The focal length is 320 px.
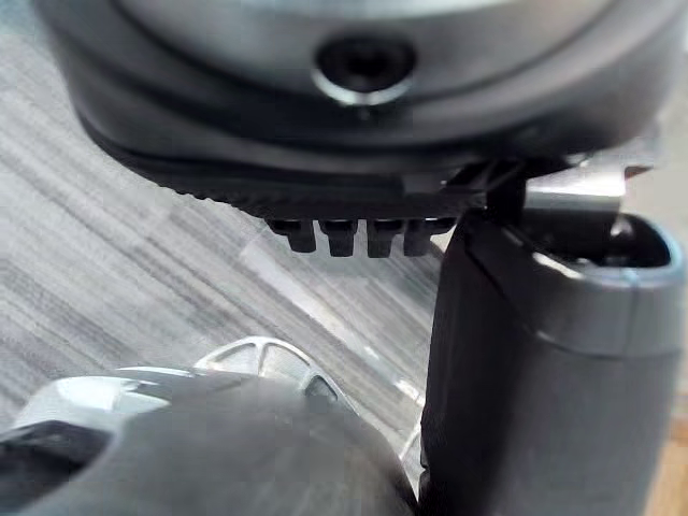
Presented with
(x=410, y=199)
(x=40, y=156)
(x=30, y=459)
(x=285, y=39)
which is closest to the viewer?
(x=285, y=39)

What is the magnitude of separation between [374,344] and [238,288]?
278 millimetres

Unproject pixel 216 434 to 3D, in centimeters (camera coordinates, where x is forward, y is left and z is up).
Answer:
(10.5, 4.6, -5.2)

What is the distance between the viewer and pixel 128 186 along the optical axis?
20.95 inches

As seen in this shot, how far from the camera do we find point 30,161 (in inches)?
19.58

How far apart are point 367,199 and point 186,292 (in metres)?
0.556

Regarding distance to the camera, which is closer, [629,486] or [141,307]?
[629,486]

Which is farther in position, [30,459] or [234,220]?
[234,220]

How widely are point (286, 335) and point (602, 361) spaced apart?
1.880 feet

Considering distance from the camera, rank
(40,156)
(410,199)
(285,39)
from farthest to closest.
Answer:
1. (40,156)
2. (410,199)
3. (285,39)

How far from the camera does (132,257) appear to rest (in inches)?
20.64

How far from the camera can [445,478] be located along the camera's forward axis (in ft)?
0.204

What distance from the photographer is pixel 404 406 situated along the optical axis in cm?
64.0

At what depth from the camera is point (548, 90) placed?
44mm

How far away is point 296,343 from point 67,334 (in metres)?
0.350

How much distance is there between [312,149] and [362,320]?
587mm

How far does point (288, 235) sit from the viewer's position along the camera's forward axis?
0.114 m

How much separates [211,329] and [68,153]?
365 millimetres

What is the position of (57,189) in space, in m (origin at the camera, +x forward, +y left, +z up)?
(0.505, 0.478, 0.137)

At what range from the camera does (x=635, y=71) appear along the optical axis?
4.1 centimetres

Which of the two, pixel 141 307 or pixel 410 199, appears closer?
pixel 410 199

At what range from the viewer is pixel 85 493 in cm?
7.4

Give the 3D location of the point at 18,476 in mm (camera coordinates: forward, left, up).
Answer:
(92, 101, -60)
